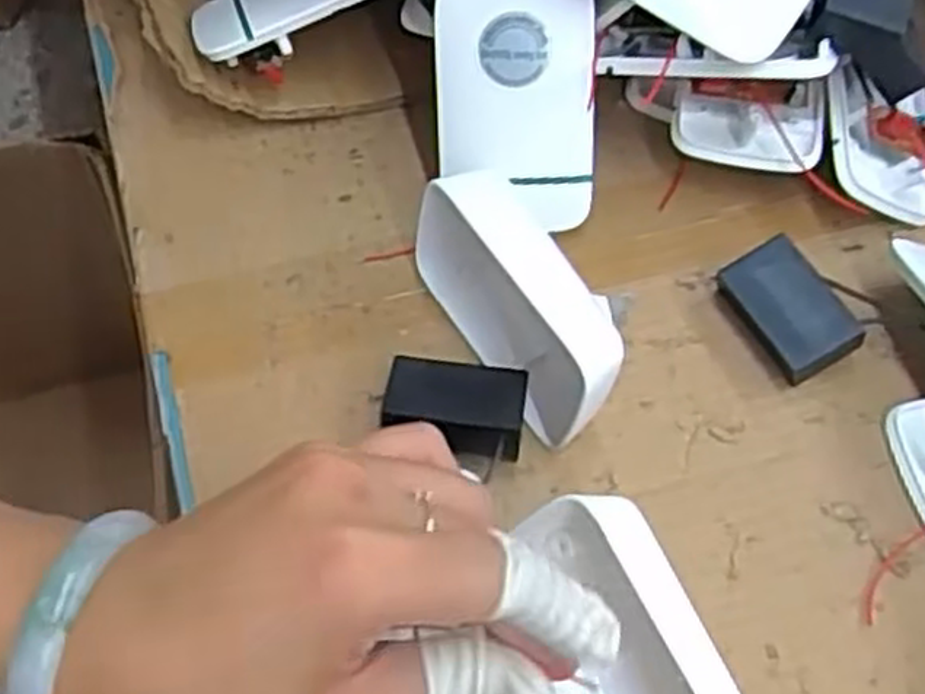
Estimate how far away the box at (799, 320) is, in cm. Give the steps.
Edge pixels: (745, 253), (831, 366)
Actual size ≈ 5.3 cm
Size in the image = √((831 − 745)² + (366 − 253)²) = 142 px
Focal length ≈ 1040 px
Depth = focal length × actual size ÷ size in the image = 1040 × 5.3 ÷ 142 = 38.8 cm
